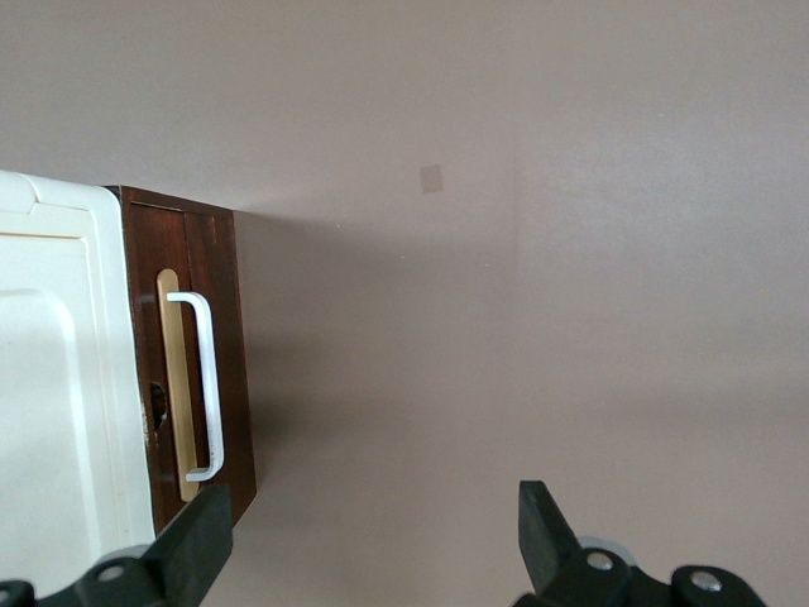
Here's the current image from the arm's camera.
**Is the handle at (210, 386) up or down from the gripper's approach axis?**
Down.

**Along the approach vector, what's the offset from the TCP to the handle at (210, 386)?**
Roughly 25.3 cm.

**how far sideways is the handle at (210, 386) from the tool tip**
Left by 15.7 cm.

